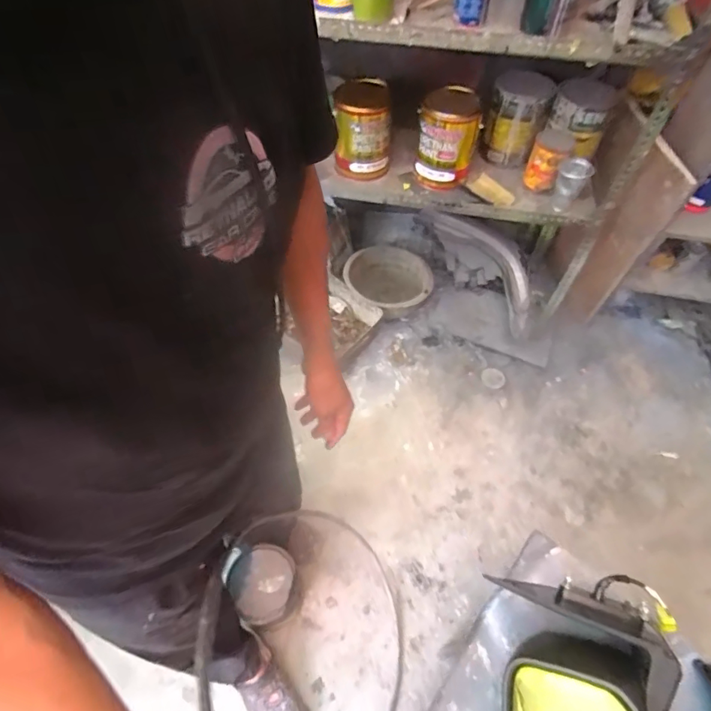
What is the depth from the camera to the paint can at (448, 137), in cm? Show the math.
Edge pixels: (452, 85), (443, 188)
Physical size across the view ~ 28.0 cm
Size in pixels = sqrt((452 - 443)**2 + (188 - 85)**2) = 103 px
Focal length ~ 460 px
Depth = focal length * physical size / size in pixels = 460 * 28.0 / 103 = 125.0 cm
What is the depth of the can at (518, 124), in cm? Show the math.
Edge pixels: (531, 71), (497, 165)
Physical size across the view ~ 29.0 cm
Size in pixels = sqrt((531 - 497)**2 + (165 - 71)**2) = 100 px
Depth = focal length * physical size / size in pixels = 460 * 29.0 / 100 = 133.4 cm
